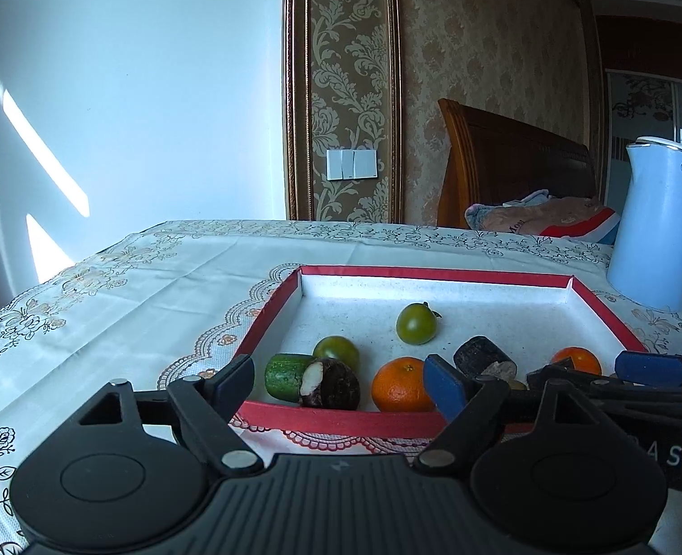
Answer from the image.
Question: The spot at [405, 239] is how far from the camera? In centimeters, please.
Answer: 57.1 centimeters

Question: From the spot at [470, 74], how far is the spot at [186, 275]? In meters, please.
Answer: 1.400 meters

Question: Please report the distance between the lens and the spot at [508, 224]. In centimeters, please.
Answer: 103.1 centimeters

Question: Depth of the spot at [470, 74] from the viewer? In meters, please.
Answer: 1.192 meters

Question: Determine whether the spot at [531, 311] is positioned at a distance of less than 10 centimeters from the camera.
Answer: no

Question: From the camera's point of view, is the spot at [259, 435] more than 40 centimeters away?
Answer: no

